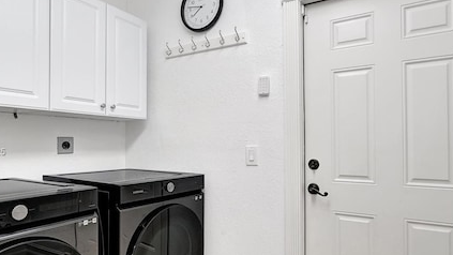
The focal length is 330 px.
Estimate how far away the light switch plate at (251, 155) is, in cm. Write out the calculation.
Opposite edges: (251, 145), (251, 166)
Real size: about 13.1 cm
Apparent size = 166 - 145 = 21 px
Depth = focal length * real size / apparent size = 330 * 13.1 / 21 = 205.9 cm
